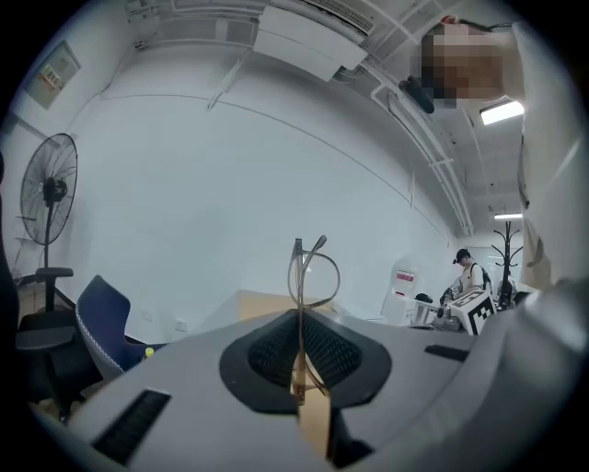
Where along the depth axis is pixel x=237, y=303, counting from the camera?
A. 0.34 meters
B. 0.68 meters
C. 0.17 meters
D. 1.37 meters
B
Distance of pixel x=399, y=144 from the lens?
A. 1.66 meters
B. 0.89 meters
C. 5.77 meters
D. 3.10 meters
A
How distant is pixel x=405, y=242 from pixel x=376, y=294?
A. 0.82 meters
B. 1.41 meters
A
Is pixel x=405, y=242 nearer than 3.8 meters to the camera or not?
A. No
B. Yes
B
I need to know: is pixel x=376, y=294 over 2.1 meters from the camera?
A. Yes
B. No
B
